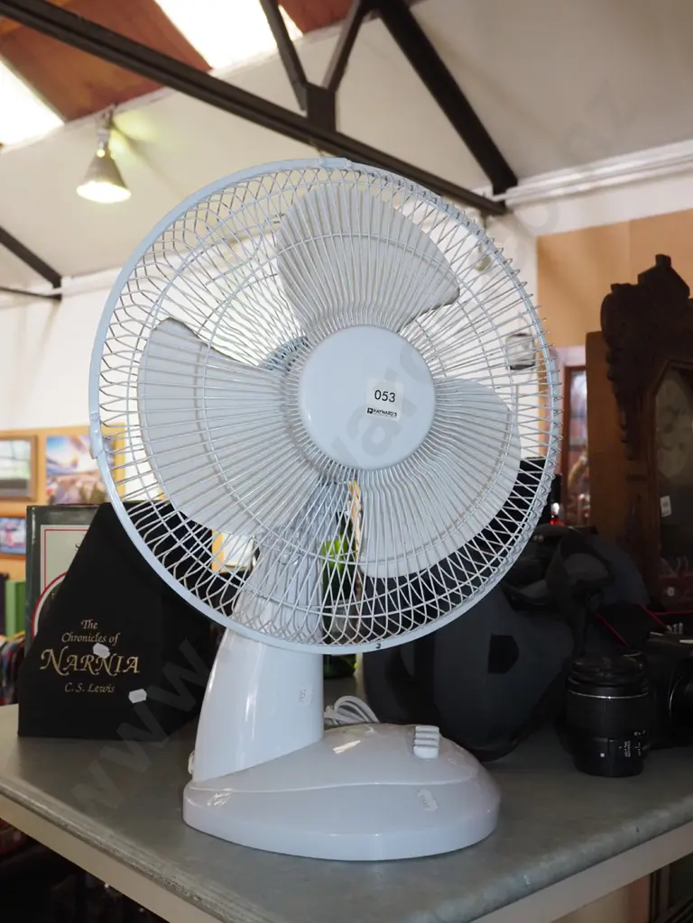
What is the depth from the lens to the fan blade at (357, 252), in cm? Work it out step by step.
Edge pixels: (279, 275), (454, 275)
Real size across the line of sight ≈ 11.6 cm
Size in pixels = 454 - 279 = 175 px
Focal length ≈ 960 px
Distance = focal length · real size / size in pixels = 960 · 11.6 / 175 = 63.6 cm
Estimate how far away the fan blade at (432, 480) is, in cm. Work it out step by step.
Edge pixels: (502, 399), (366, 575)
Real size across the line of sight ≈ 14.9 cm
Size in pixels = √((502 - 366)² + (575 - 399)²) = 222 px
Distance = focal length · real size / size in pixels = 960 · 14.9 / 222 = 64.4 cm
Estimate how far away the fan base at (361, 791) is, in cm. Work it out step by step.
Edge pixels: (182, 793), (498, 791)
Real size across the line of sight ≈ 22.7 cm
Size in pixels = √((498 - 182)² + (793 - 791)²) = 316 px
Distance = focal length · real size / size in pixels = 960 · 22.7 / 316 = 69.0 cm
